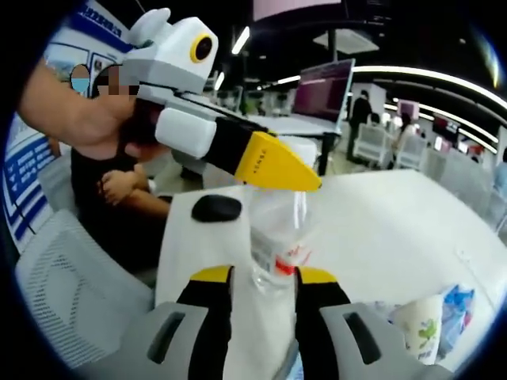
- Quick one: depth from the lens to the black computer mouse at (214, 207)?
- 308 mm
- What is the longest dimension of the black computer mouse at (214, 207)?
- 95 mm
